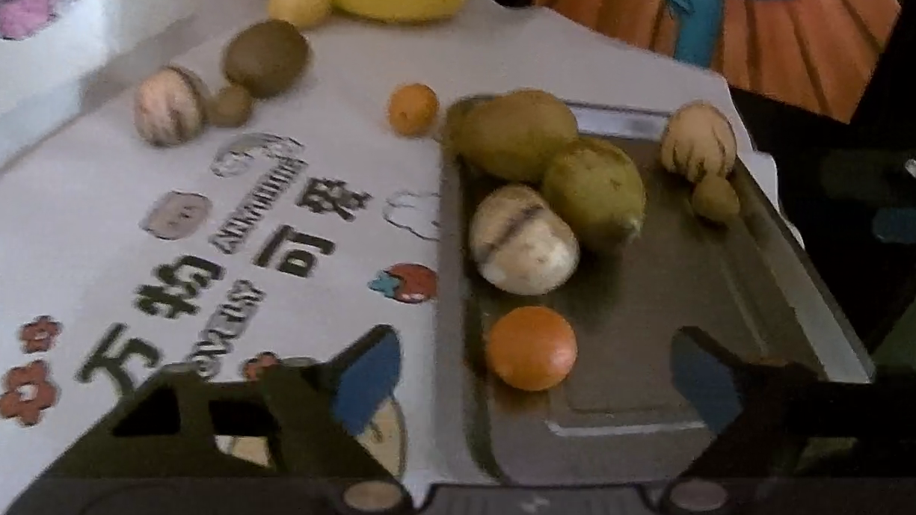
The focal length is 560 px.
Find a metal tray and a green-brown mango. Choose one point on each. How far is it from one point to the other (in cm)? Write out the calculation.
Metal tray: at (777, 281), depth ≈ 29.9 cm
Green-brown mango: at (594, 193), depth ≈ 26.7 cm
Offset in the image plane ≈ 12.2 cm
Depth offset = 29.9 − 26.7 = 3.2 cm
Distance = √(offset in the image plane² + depth offset²) = √(12.2² + 3.2²) = 12.6 cm
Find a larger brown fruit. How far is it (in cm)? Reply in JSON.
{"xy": [511, 134], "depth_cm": 30.7}
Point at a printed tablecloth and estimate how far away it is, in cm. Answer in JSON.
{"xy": [156, 220], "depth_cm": 23.6}
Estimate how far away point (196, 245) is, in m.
0.232
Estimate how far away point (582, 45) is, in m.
0.581
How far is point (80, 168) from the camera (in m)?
0.245
